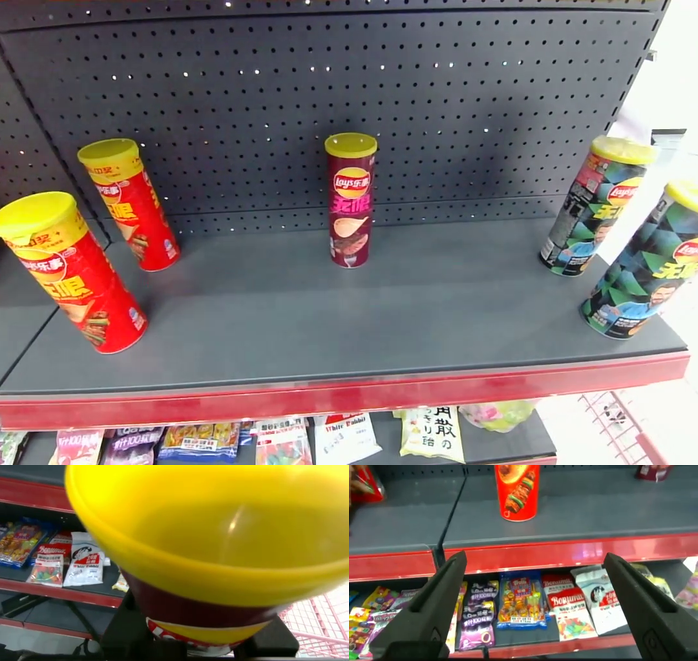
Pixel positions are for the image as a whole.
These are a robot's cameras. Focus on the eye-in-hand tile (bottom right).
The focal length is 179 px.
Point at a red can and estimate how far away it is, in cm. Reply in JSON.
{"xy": [516, 492], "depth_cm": 26.5}
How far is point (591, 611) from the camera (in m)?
0.608
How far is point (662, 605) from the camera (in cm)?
8.3
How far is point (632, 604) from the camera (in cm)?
9.5
